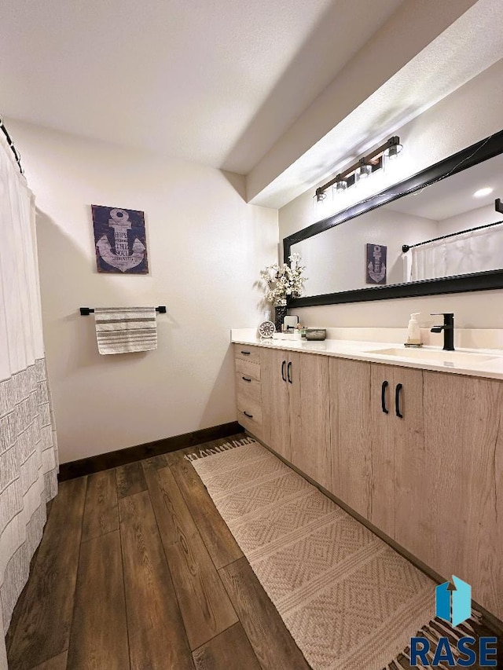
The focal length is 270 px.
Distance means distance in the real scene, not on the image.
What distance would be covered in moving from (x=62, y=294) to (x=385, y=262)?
2.21 m

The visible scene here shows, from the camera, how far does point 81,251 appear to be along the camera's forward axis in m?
1.90

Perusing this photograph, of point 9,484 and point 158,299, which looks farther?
point 158,299

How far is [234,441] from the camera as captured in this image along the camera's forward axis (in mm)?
2357

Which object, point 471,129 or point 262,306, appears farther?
point 262,306

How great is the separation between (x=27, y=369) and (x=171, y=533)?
1.08 meters

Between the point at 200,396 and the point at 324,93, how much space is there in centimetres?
231

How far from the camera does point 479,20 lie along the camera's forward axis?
99 cm

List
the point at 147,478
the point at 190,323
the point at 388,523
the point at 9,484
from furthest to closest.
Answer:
1. the point at 190,323
2. the point at 147,478
3. the point at 388,523
4. the point at 9,484

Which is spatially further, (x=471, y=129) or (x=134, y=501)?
(x=134, y=501)

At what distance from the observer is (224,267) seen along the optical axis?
95.3 inches

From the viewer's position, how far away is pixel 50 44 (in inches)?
49.9

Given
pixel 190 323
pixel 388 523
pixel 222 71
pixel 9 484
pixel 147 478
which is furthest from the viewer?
pixel 190 323

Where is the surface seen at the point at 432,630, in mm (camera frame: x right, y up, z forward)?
(611, -997, 895)

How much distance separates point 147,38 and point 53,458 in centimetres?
233

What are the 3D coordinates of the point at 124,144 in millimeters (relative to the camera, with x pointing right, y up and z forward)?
(-957, 1440, 2000)

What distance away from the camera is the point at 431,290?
4.83 ft

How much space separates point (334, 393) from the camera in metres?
1.39

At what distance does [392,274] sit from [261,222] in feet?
4.65

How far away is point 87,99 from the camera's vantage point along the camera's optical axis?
62.6 inches

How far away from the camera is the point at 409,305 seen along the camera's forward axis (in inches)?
63.2

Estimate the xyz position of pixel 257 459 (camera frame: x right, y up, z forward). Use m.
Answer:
(0.04, -0.95, 2.01)

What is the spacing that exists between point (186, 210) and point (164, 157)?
1.40 ft
